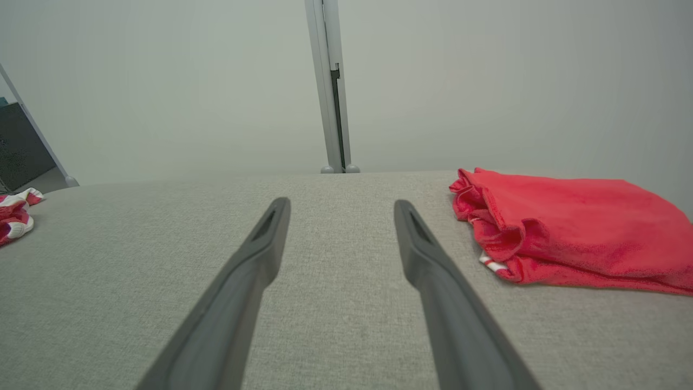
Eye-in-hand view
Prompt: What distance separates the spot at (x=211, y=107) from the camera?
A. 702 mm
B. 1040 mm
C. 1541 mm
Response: A.

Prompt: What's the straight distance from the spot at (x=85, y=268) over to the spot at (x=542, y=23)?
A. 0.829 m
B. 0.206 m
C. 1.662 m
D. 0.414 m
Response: A.

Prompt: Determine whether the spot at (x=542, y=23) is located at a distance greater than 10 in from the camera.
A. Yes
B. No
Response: A.

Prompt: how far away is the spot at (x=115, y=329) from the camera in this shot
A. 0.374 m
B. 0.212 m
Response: B.

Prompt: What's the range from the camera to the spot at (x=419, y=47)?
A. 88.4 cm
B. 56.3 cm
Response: B.

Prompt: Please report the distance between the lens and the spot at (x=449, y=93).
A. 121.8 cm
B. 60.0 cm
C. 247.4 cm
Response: B.

